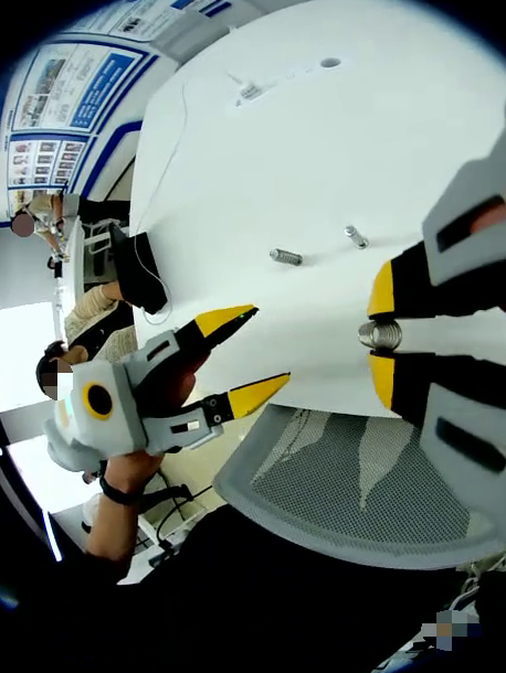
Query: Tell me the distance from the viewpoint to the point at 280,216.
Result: ~29.9 cm
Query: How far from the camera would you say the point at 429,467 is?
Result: ~21.4 cm
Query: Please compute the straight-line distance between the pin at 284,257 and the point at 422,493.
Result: ~35.3 cm
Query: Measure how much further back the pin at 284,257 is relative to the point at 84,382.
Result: ~13.2 cm
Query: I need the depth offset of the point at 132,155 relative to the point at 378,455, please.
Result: ~167.4 cm
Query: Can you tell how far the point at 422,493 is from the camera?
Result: ~18.5 cm
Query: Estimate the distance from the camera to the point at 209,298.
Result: ~41.4 cm
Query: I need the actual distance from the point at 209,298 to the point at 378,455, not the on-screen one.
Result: ~38.0 cm
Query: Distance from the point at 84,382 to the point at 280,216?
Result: ~30.7 cm
